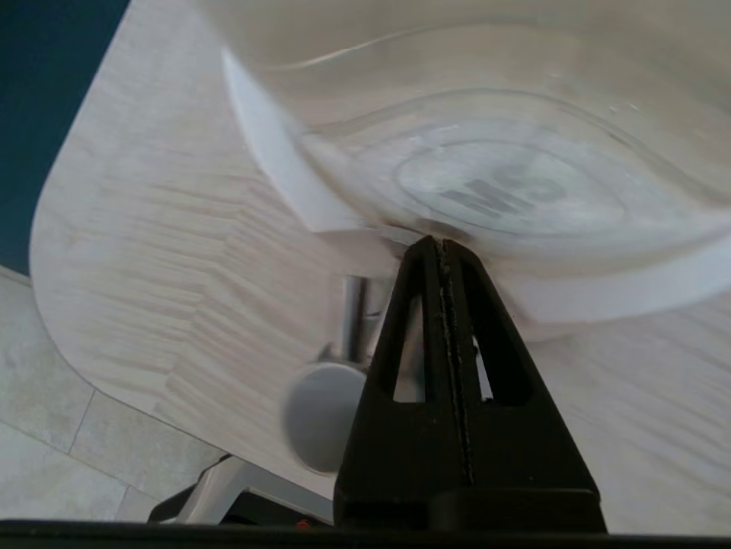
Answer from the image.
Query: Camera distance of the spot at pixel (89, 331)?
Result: 42.7 cm
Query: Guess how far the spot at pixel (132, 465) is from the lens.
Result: 123.4 cm
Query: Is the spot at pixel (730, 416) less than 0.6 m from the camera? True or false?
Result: true
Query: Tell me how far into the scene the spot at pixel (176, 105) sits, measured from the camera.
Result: 44.2 cm
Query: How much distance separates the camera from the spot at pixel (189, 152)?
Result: 43.2 cm
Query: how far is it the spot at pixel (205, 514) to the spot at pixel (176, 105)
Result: 75.4 cm
